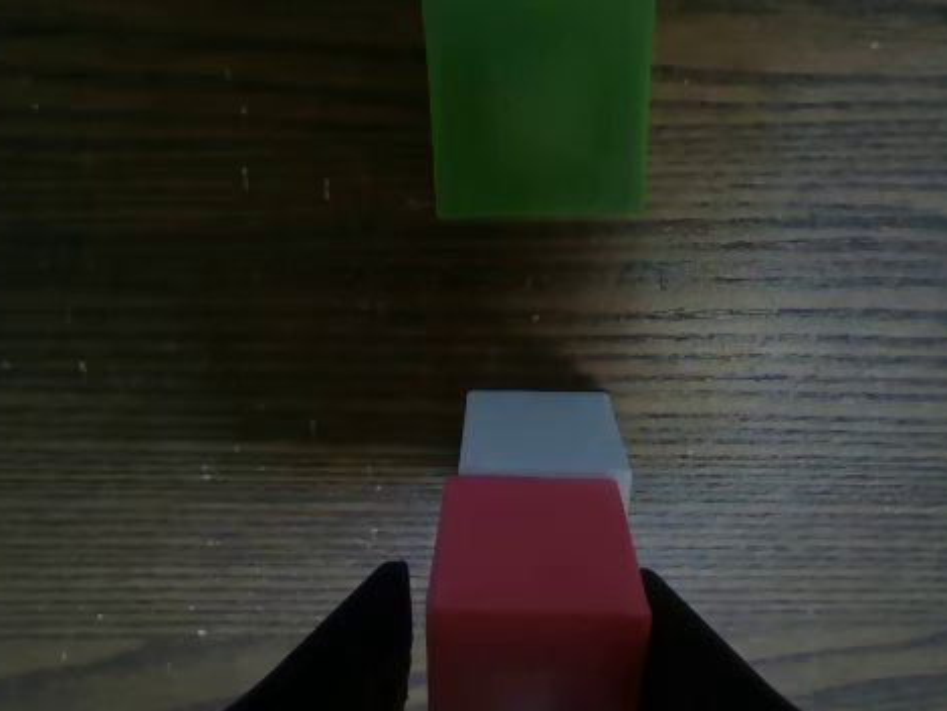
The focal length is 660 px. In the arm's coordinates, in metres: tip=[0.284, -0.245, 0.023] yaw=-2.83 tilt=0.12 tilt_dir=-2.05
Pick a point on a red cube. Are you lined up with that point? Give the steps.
Red cube: pixel (538, 576)
Spot straight below the gripper: (510, 607)
Error right in the image ≈ 0.003 m
Error up in the image ≈ 0.016 m
Image right, in the arm's axes = (cos(yaw), sin(yaw)) = (cos(-2.83), sin(-2.83)) = (-0.952, -0.307)
Image up, in the arm's axes = (-sin(yaw), cos(yaw)) = (0.307, -0.952)
Move = error right × image right + error up × image up = 0.003 × (-0.952, -0.307) + 0.016 × (0.307, -0.952) = (0.002, -0.016) m
Goal = tip + move = (0.284, -0.245) + (0.002, -0.016) = (0.286, -0.261) m
Distance to move = √(0.002² + (-0.016)²) = 0.016 m
Lined up (within 0.02 m)? 0.016 < 0.02, so yes
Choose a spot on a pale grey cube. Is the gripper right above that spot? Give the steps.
Pale grey cube: pixel (544, 439)
Spot straight below the gripper: (510, 607)
Error right in the image ≈ 0.006 m
Error up in the image ≈ 0.019 m
Image right, in the arm's axes = (cos(yaw), sin(yaw)) = (cos(-2.83), sin(-2.83)) = (-0.952, -0.307)
Image up, in the arm's axes = (-sin(yaw), cos(yaw)) = (0.307, -0.952)
Move = error right × image right + error up × image up = 0.006 × (-0.952, -0.307) + 0.019 × (0.307, -0.952) = (0.000, -0.020) m
Goal = tip + move = (0.284, -0.245) + (0.000, -0.020) = (0.284, -0.265) m
Distance to move = √(0.000² + (-0.020)²) = 0.02000 m
Lined up (within 0.02 m)? 0.02000 ≥ 0.02, so no
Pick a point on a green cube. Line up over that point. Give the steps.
Green cube: pixel (540, 102)
Spot straight below the gripper: (510, 607)
Error right in the image ≈ 0.004 m
Error up in the image ≈ 0.069 m
Image right, in the arm's axes = (cos(yaw), sin(yaw)) = (cos(-2.83), sin(-2.83)) = (-0.952, -0.307)
Image up, in the arm's axes = (-sin(yaw), cos(yaw)) = (0.307, -0.952)
Move = error right × image right + error up × image up = 0.004 × (-0.952, -0.307) + 0.069 × (0.307, -0.952) = (0.017, -0.067) m
Goal = tip + move = (0.284, -0.245) + (0.017, -0.067) = (0.301, -0.312) m
Distance to move = √(0.017² + (-0.067)²) = 0.069 m
Lined up to begin with (within 0.02 m)? 0.069 ≥ 0.02, so no
